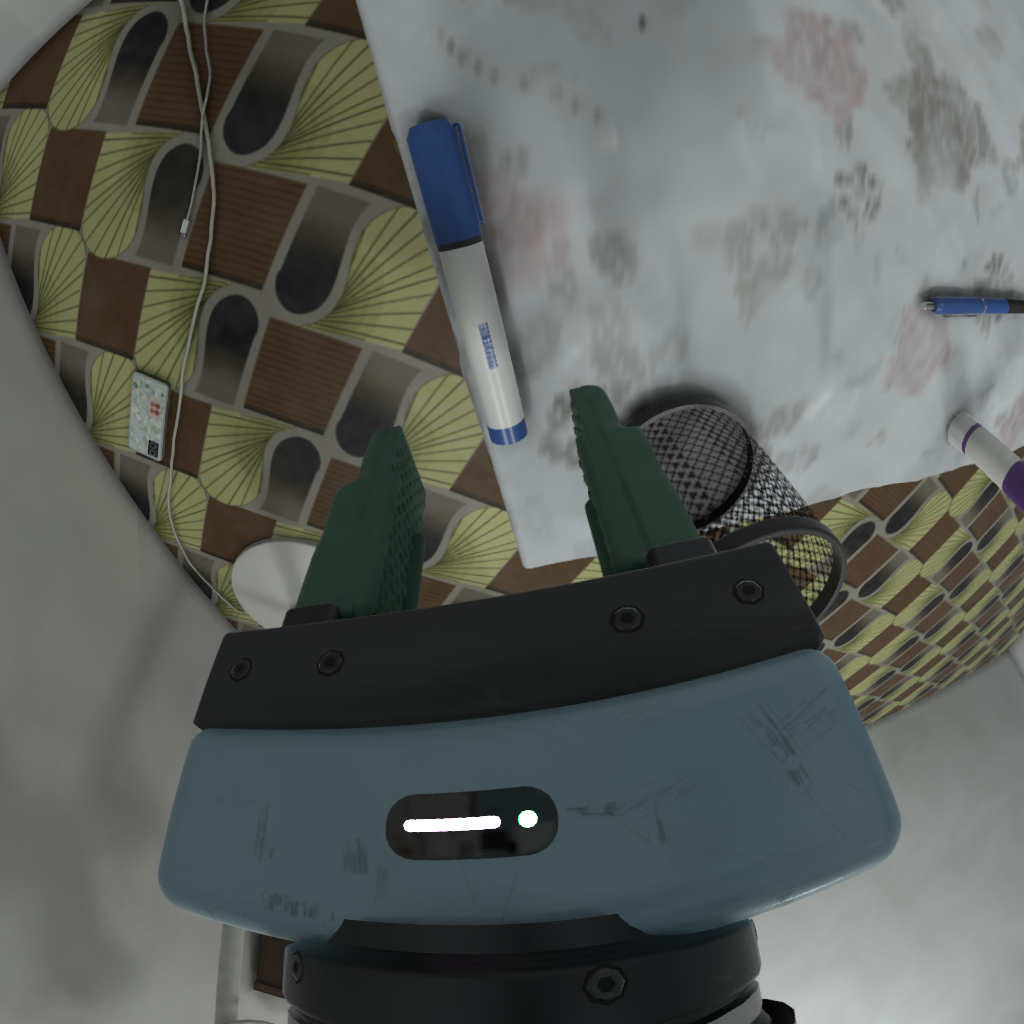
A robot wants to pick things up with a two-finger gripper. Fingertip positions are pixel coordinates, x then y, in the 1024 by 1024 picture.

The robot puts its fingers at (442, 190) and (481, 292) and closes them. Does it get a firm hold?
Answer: No

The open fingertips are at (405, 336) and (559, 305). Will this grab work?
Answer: Yes

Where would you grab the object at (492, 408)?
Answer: [[425, 298], [521, 276]]

